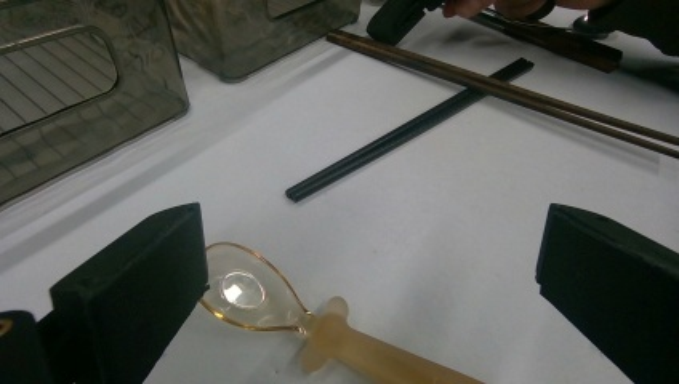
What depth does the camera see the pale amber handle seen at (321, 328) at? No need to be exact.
5 inches.
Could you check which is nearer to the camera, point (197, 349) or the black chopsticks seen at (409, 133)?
Point (197, 349).
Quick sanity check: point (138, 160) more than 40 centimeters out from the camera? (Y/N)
N.
